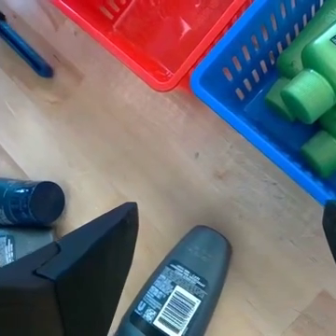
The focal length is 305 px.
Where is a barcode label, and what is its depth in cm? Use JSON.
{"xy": [176, 313], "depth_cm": 15.9}
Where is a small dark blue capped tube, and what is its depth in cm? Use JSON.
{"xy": [10, 204], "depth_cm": 20.0}
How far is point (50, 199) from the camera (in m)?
0.208
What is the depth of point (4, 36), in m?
0.235
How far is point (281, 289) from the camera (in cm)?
17.9
